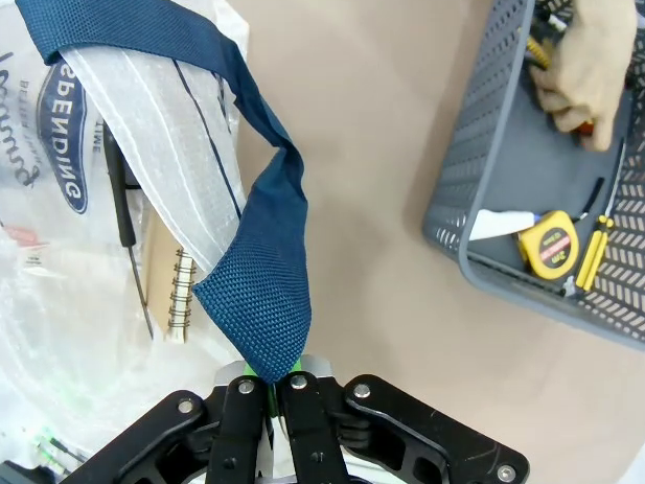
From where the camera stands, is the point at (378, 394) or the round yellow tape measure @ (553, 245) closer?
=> point at (378, 394)
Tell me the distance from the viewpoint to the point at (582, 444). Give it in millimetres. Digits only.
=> 343
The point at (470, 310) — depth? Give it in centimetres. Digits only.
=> 34.0
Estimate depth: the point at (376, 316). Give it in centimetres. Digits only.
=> 35.0
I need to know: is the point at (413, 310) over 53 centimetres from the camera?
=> No
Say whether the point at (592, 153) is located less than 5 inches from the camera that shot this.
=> No
